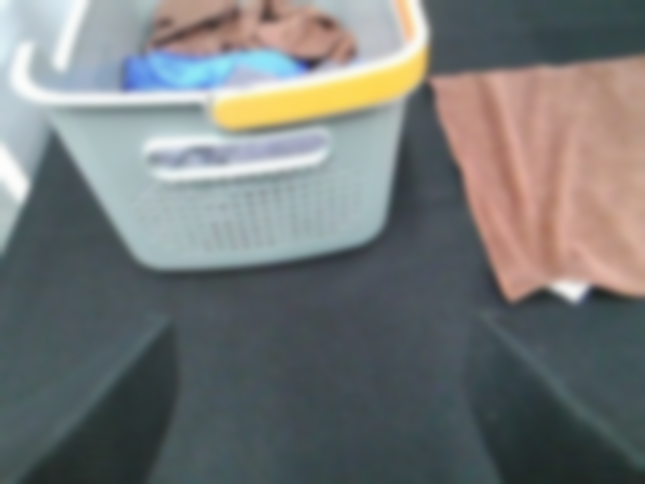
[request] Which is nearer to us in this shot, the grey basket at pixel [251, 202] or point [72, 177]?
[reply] The grey basket at pixel [251, 202]
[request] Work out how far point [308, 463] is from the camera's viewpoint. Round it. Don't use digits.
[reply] Thirty-three centimetres
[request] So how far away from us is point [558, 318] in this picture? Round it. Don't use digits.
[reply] Forty centimetres
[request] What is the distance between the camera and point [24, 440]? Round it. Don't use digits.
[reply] Seven centimetres
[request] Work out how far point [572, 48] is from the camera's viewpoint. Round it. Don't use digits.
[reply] Sixty-four centimetres
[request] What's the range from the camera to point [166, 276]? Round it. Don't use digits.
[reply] Forty-three centimetres
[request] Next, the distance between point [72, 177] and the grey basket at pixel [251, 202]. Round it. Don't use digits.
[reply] Twenty-six centimetres
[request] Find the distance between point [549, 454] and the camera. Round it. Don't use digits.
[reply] Eight centimetres
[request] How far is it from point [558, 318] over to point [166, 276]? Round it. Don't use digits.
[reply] Thirty-three centimetres
